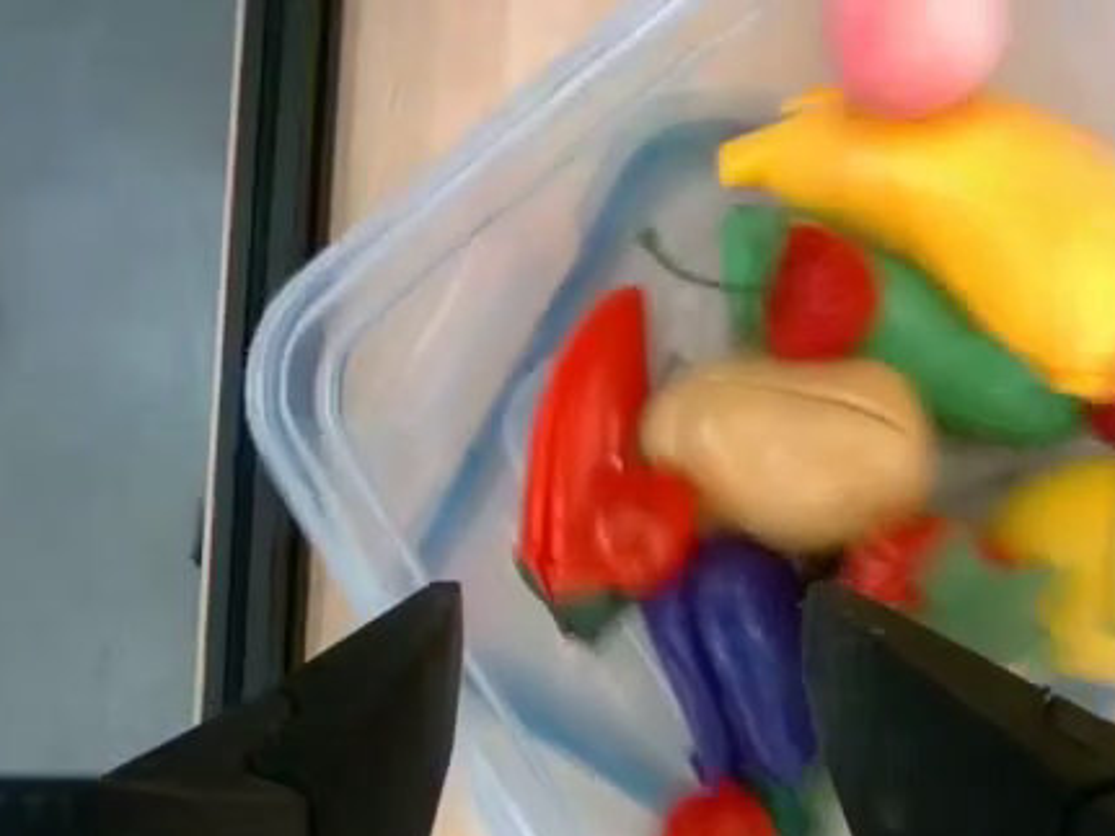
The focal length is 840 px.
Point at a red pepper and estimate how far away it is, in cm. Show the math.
Pixel: (593, 454)
Edge pixels: (562, 349), (624, 597)
Apparent size = √((624 − 562)² + (597 − 349)²) = 256 px
True size ≈ 5.5 cm
Distance from the camera = focal length × true size / apparent size = 840 × 5.5 / 256 = 18.0 cm
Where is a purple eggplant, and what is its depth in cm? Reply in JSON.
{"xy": [741, 648], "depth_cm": 16.2}
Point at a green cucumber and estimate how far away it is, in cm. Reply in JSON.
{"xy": [942, 350], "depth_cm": 15.8}
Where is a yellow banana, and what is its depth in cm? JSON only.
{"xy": [994, 208], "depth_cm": 14.8}
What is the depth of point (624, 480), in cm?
17.2
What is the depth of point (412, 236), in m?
0.225
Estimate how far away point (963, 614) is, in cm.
15.0
